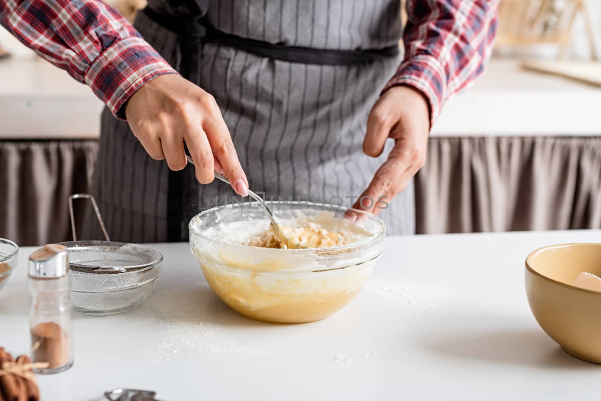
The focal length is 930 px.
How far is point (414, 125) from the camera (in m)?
1.289
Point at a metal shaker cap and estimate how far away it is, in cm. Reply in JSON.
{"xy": [49, 261], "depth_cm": 89.2}
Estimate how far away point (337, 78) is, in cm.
146.8
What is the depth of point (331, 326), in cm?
107.5
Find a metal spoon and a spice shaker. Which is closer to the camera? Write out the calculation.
Metal spoon: pixel (252, 196), depth ≈ 118.7 cm
Spice shaker: pixel (50, 308), depth ≈ 91.1 cm
Comparison: 91.1 < 118.7
Closer: spice shaker
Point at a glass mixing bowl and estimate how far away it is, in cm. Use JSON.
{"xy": [284, 267], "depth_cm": 104.3}
